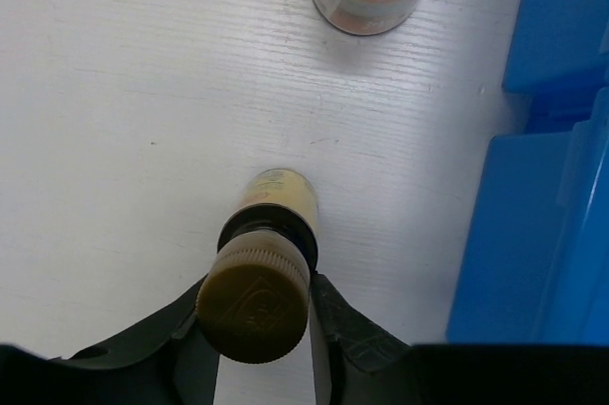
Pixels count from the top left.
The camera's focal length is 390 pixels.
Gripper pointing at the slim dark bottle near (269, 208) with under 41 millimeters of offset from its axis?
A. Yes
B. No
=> A. Yes
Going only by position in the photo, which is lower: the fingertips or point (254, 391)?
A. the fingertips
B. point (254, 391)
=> B. point (254, 391)
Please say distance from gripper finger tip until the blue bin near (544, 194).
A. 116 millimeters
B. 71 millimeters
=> A. 116 millimeters
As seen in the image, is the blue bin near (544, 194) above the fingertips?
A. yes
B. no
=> A. yes
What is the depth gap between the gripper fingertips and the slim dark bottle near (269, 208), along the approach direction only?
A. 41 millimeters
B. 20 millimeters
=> B. 20 millimeters
